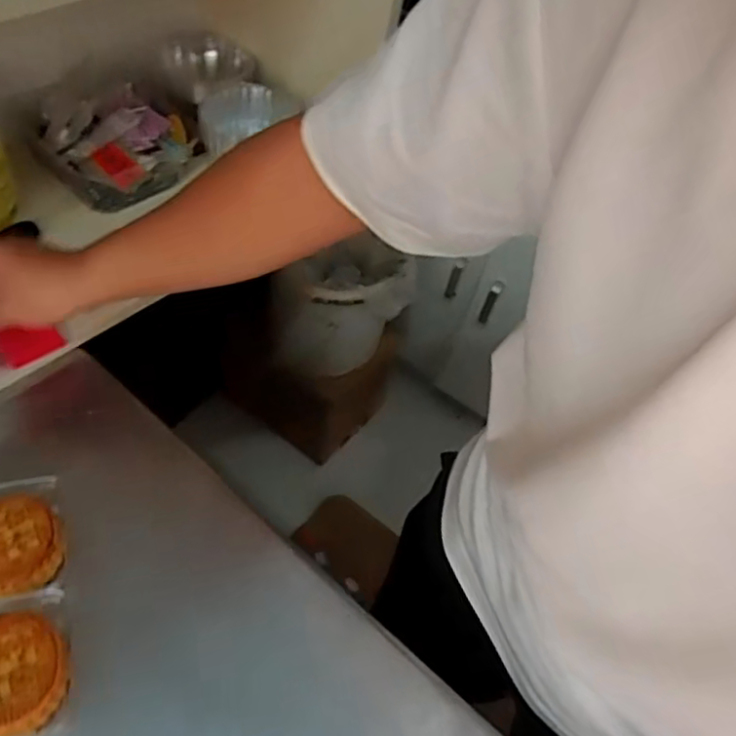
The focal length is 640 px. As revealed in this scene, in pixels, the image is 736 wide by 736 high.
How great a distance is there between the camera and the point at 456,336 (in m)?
1.351

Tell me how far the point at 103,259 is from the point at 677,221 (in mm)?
351

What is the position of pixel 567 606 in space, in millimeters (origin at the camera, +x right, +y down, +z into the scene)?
(97, 120, 343)

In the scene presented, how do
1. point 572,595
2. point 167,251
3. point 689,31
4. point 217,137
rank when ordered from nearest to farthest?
point 689,31 < point 572,595 < point 167,251 < point 217,137

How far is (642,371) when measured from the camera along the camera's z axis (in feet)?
0.843

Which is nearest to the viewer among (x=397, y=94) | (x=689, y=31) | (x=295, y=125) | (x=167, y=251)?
(x=689, y=31)

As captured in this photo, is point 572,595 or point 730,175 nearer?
point 730,175

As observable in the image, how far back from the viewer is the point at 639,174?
22.3 centimetres

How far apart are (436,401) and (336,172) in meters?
1.329

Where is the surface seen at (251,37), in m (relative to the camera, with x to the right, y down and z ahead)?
(-0.159, -0.436, 0.804)

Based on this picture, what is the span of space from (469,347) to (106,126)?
0.895m

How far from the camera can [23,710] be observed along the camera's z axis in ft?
1.166

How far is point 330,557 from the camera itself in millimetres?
1278

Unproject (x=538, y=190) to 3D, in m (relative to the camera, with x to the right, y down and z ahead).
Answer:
(0.071, -0.078, 0.285)

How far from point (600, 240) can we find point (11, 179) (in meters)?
0.590

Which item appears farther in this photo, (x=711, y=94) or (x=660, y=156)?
(x=660, y=156)

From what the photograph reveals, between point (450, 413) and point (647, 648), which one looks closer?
point (647, 648)

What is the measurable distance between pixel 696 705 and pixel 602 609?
1.88 inches

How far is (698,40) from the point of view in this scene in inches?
7.41

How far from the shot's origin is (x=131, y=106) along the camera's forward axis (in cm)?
67.0

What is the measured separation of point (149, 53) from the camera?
760 mm

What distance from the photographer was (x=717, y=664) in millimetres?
272

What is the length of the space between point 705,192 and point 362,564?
116.7cm
